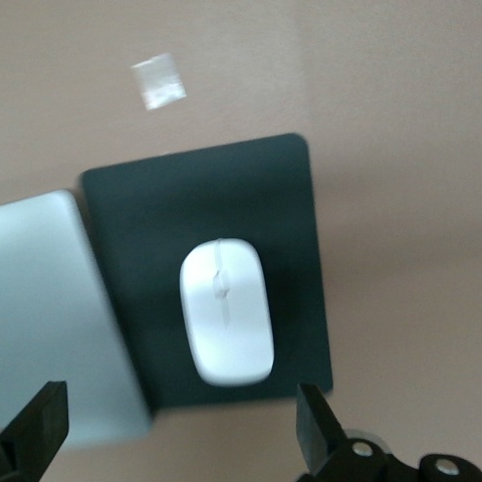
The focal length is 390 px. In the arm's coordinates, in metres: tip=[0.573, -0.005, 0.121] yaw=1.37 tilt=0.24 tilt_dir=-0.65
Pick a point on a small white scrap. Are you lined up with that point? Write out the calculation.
Small white scrap: at (157, 74)
Going straight down, the gripper lands at: (211, 280)
Offset right in the image ≈ -0.034 m
Offset up in the image ≈ 0.139 m
Image right, in the arm's axes = (cos(yaw), sin(yaw)) = (cos(1.37), sin(1.37)) = (0.199, 0.980)
Image up, in the arm's axes = (-sin(yaw), cos(yaw)) = (-0.980, 0.199)
Move = offset right × image right + offset up × image up = -0.034 × (0.199, 0.980) + 0.139 × (-0.980, 0.199) = (-0.143, -0.006) m
Target = tip + move = (0.573, -0.005) + (-0.143, -0.006) = (0.430, -0.011) m
Length of the move = √((-0.143)² + (-0.006)²) = 0.143 m
Lined up (within 0.02 m)? 0.143 ≥ 0.02, so no
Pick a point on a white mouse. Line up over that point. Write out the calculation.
White mouse: at (226, 310)
Going straight down, the gripper lands at: (211, 280)
Offset right in the image ≈ 0.010 m
Offset up in the image ≈ -0.021 m
Image right, in the arm's axes = (cos(yaw), sin(yaw)) = (cos(1.37), sin(1.37)) = (0.199, 0.980)
Image up, in the arm's axes = (-sin(yaw), cos(yaw)) = (-0.980, 0.199)
Move = offset right × image right + offset up × image up = 0.010 × (0.199, 0.980) + (-0.021) × (-0.980, 0.199) = (0.023, 0.006) m
Target = tip + move = (0.573, -0.005) + (0.023, 0.006) = (0.596, 0.001) m
Length of the move = √(0.023² + 0.006²) = 0.024 m
Lined up before the move (within 0.02 m)? 0.024 ≥ 0.02, so no
